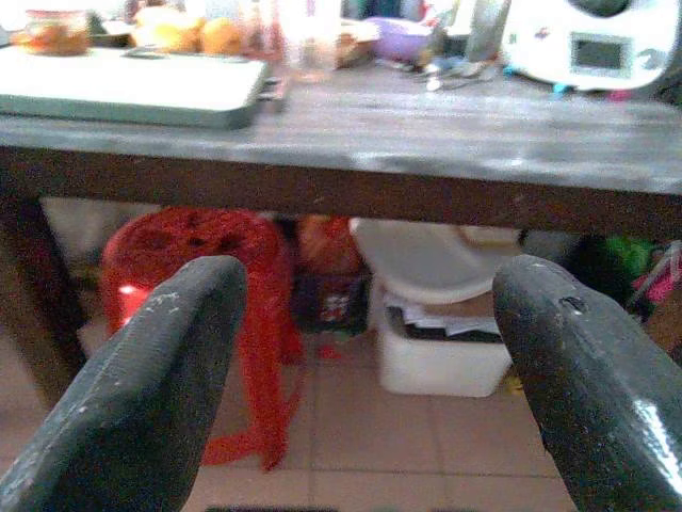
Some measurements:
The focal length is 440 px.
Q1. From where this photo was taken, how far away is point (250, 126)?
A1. 48.3 cm.

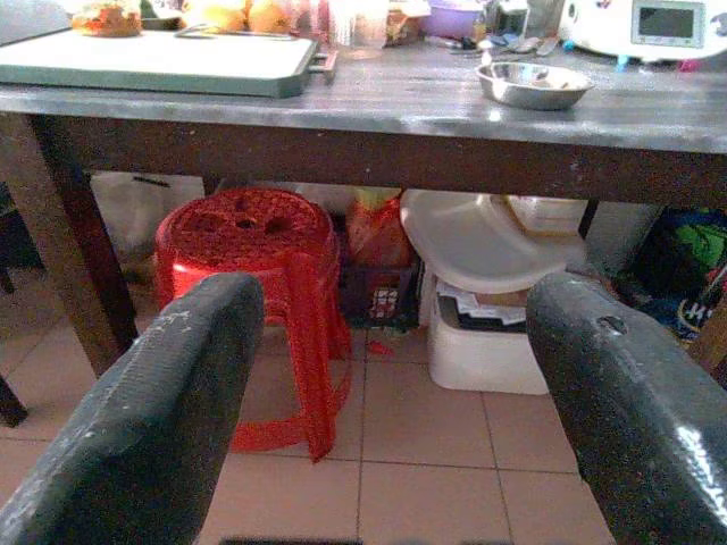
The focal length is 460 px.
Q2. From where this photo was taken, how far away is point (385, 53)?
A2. 76.0 cm.

